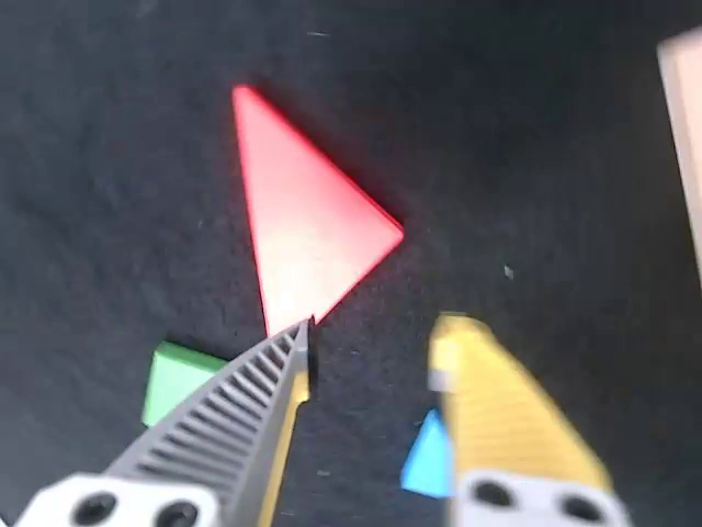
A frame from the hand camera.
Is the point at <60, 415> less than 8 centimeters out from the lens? no
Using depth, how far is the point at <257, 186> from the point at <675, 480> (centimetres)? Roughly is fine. Close to 19 centimeters.
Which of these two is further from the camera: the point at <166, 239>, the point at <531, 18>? Looks like the point at <166, 239>.
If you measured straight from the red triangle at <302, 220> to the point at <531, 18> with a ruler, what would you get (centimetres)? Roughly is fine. Looks like 9 centimeters.
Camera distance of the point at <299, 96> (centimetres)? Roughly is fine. Depth: 15 centimeters.
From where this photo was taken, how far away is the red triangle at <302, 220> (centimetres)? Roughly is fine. I'd say 16 centimeters.
